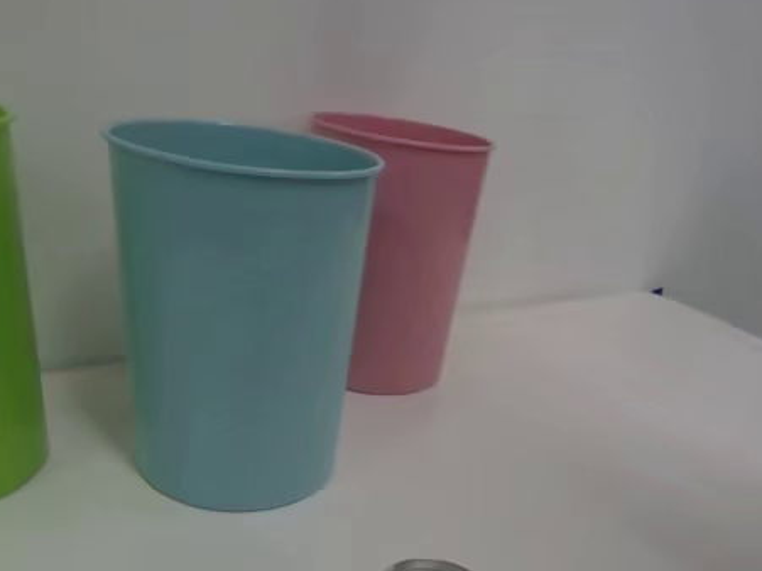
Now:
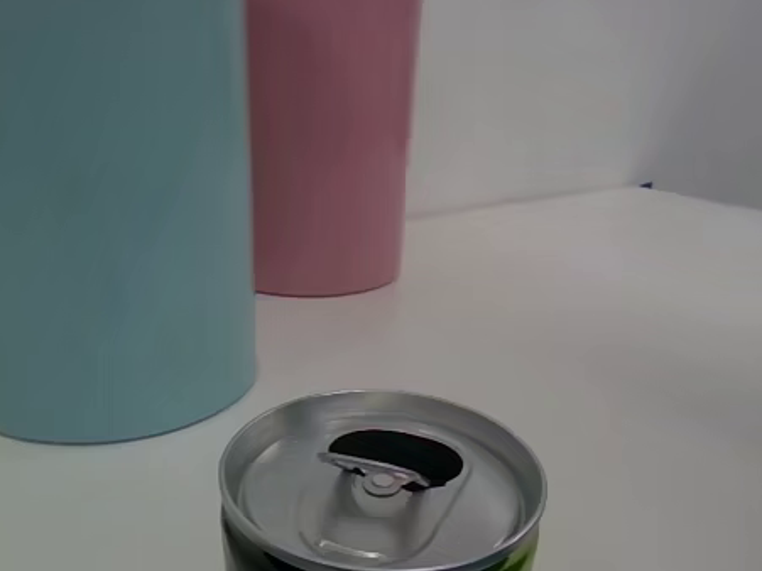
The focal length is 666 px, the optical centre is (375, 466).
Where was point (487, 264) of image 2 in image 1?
[510, 371]
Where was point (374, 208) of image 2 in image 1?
[428, 334]
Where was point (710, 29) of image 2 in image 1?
[725, 170]
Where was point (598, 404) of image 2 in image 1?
[572, 514]
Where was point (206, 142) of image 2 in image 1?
[333, 335]
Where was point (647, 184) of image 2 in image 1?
[659, 290]
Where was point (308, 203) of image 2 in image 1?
[381, 329]
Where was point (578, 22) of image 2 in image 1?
[610, 167]
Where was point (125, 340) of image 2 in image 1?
[264, 450]
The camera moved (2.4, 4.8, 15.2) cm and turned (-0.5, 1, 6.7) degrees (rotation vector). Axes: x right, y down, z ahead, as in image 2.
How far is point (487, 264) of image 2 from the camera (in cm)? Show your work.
Match in image 1: (510, 371)
Lens distortion: small
Without the rotation = (510, 371) rotated by (0.5, -1, -6.7) degrees = (486, 351)
Disparity in y = 351 - 264 = 87 px
Pixels from centre = 351 - 466 = -115 px
Depth = (focal length * move down - pixels from centre * move ahead) / disparity = (666 * 4.8 - (-115) * 15.2) / 87 = (3196.8 - (-1748)) / 87 = 4944.8 / 87 = 56.8 cm
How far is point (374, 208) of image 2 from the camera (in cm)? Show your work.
Match in image 1: (428, 334)
Lens distortion: small
Without the rotation = (428, 334) rotated by (0.5, -1, -6.7) degrees = (400, 323)
Disparity in y = 323 - 208 = 115 px
Pixels from centre = 323 - 466 = -143 px
Depth = (focal length * move down - pixels from centre * move ahead) / disparity = (666 * 4.8 - (-143) * 15.2) / 115 = (3196.8 - (-2173.6)) / 115 = 5370.4 / 115 = 46.7 cm
